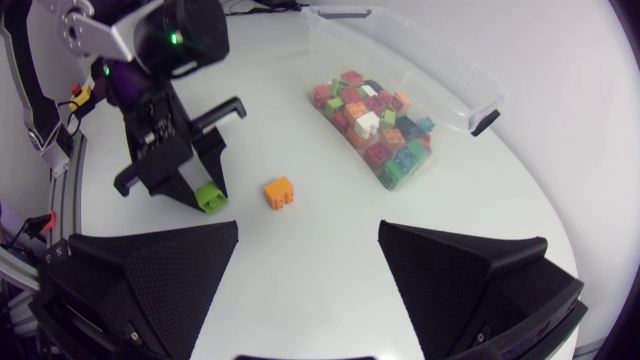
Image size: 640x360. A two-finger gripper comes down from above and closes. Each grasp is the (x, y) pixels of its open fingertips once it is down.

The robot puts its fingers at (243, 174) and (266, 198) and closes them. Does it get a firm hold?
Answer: No

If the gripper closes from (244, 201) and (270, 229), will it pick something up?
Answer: No

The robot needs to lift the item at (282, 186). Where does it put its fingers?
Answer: [[265, 178], [301, 215]]

